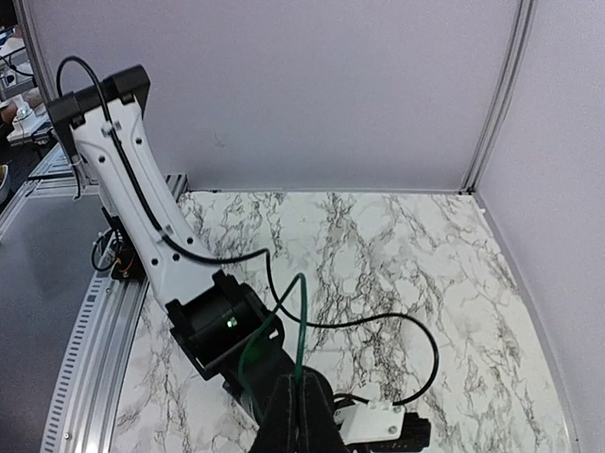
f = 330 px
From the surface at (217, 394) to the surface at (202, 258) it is 26.5 cm.
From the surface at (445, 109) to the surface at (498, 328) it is 47.3 cm.
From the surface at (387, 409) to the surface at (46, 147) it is 139.6 cm.
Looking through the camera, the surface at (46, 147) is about 101.5 cm away.
